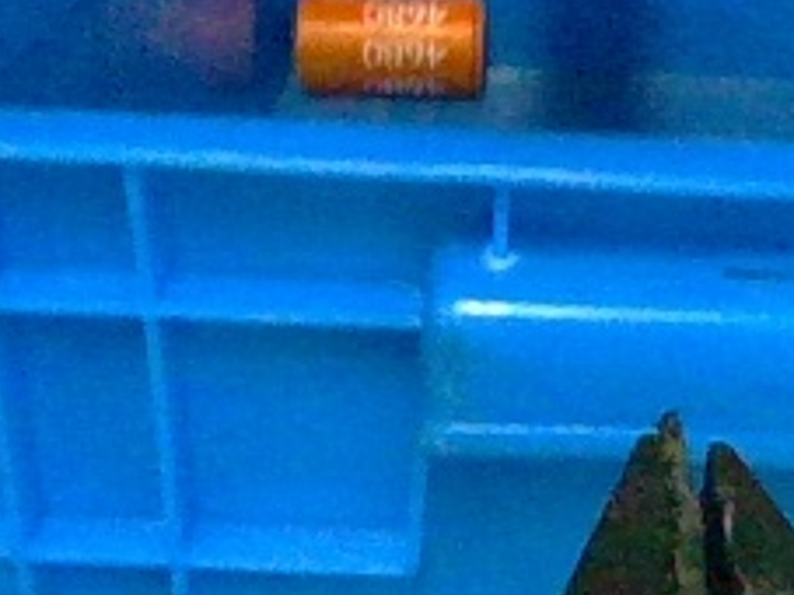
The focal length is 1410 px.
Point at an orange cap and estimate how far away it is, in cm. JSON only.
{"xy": [414, 43], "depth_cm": 55.4}
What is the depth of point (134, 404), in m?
0.220
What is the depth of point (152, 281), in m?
0.204
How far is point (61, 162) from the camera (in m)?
0.196
